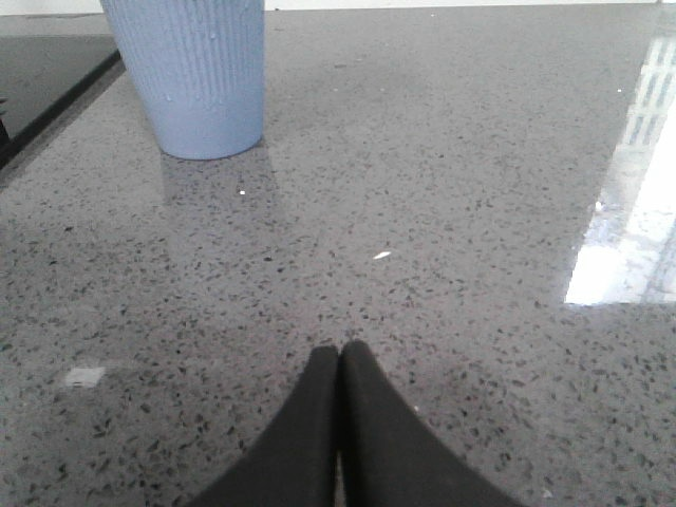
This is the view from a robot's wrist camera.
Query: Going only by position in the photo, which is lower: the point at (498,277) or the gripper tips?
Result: The gripper tips are lower in the photo.
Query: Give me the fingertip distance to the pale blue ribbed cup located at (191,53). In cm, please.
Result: My estimate: 17.0 centimeters.
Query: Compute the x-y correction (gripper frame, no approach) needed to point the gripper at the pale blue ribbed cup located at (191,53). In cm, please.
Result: Shift 6.4 centimeters to the left and 6.9 centimeters up.
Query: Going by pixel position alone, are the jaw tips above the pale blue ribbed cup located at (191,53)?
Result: No.
